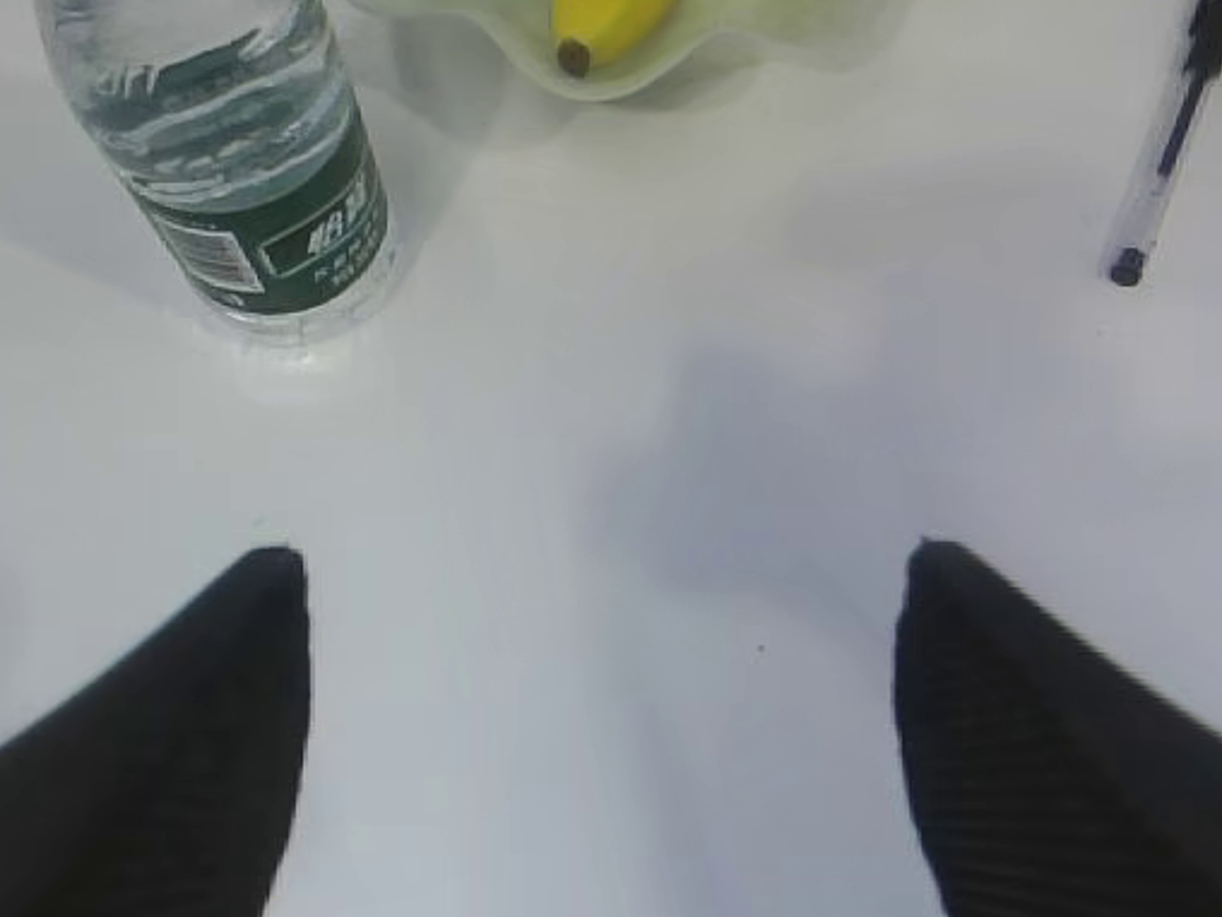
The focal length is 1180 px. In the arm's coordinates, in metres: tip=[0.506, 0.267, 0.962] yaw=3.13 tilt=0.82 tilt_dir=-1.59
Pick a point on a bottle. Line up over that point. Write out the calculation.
Bottle: pixel (188, 42)
Going straight down, the gripper lands at: (585, 787)
Offset right in the image ≈ -0.080 m
Offset up in the image ≈ 0.126 m
Image right, in the arm's axes = (cos(yaw), sin(yaw)) = (cos(3.13), sin(3.13)) = (-1.000, 0.012)
Image up, in the arm's axes = (-sin(yaw), cos(yaw)) = (-0.012, -1.000)
Move = offset right * image right + offset up * image up = -0.080 * (-1.000, 0.012) + 0.126 * (-0.012, -1.000) = (0.078, -0.127) m
Target = tip + move = (0.506, 0.267) + (0.078, -0.127) = (0.584, 0.140) m
Length of the move = sqrt(0.078^2 + (-0.127)^2) = 0.149 m
Lined up to begin with (within 0.02 m)? 0.149 >= 0.02, so no
